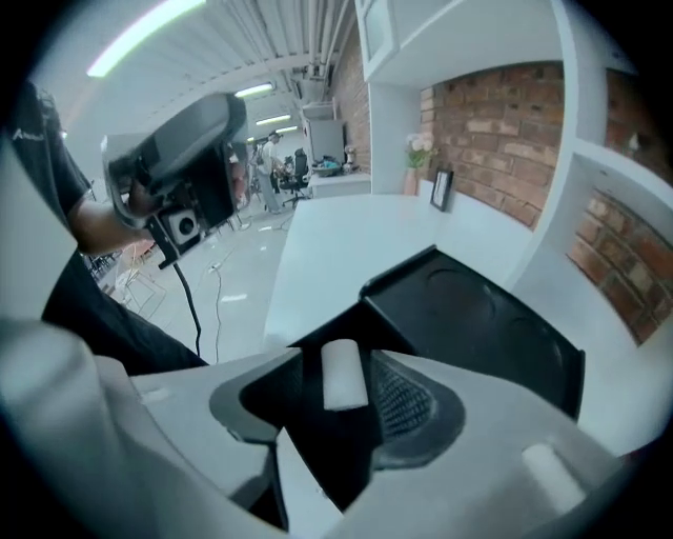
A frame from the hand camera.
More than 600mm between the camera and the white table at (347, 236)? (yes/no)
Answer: no
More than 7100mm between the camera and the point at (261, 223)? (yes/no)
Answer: no
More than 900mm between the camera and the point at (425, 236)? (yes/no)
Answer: no
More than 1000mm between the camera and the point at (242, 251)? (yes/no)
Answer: yes
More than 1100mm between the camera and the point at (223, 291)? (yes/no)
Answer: yes
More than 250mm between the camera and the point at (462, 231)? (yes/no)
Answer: yes
